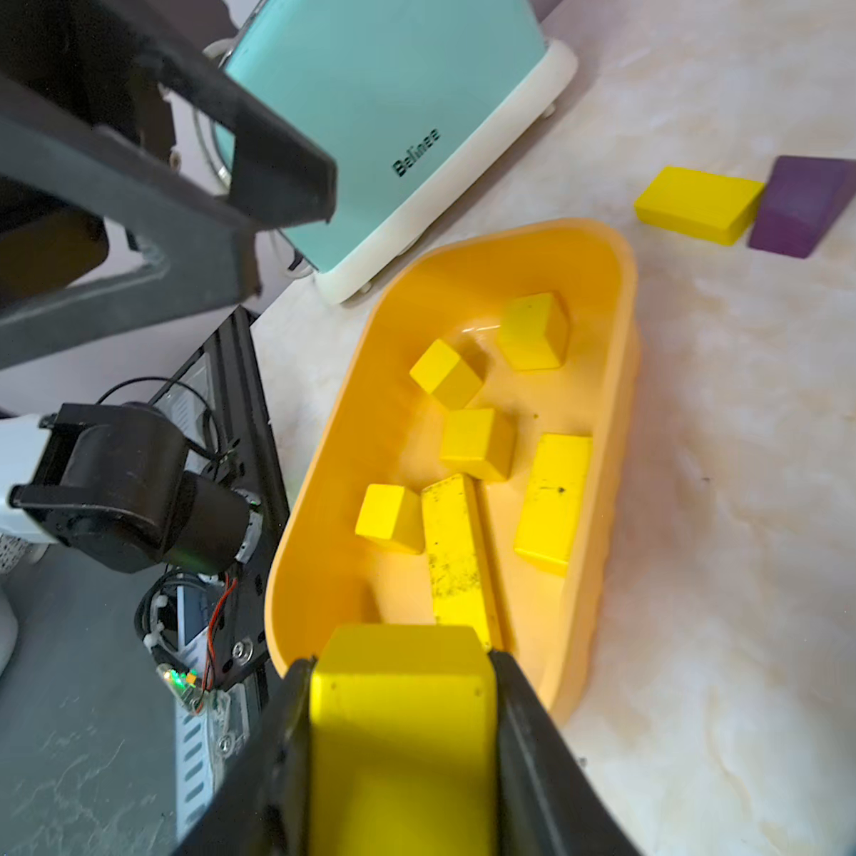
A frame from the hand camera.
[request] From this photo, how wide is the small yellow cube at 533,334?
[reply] ~41 millimeters
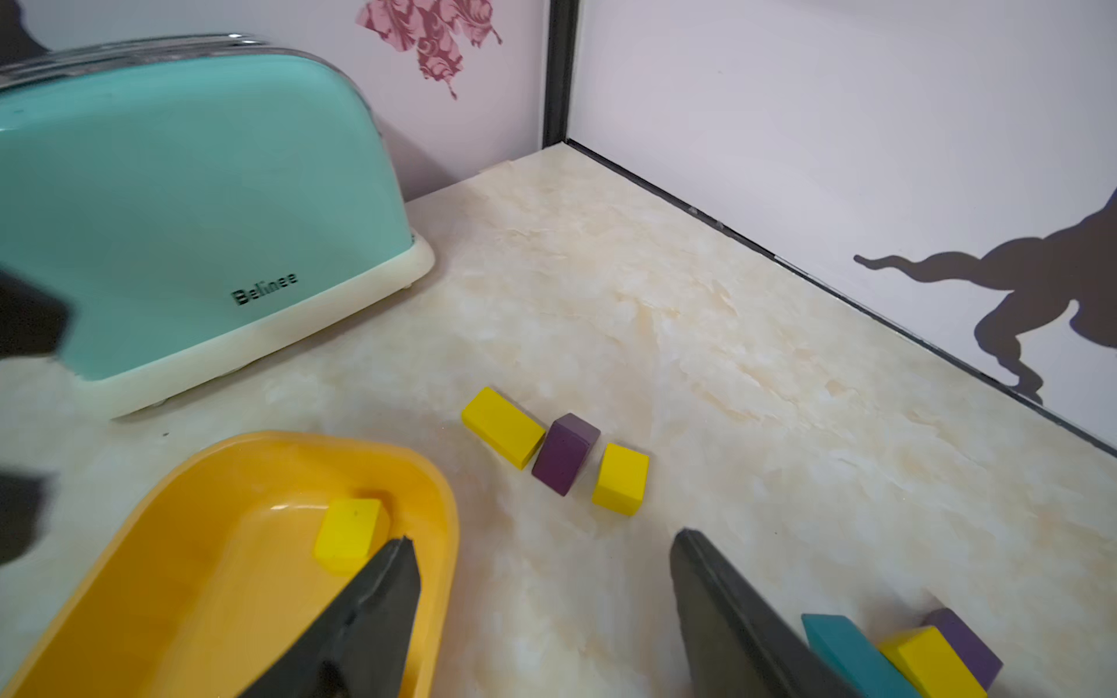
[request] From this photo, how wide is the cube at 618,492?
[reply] ~31 millimeters
